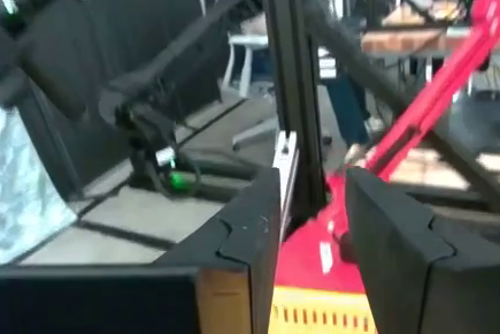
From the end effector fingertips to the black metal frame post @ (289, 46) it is 26.0 cm.
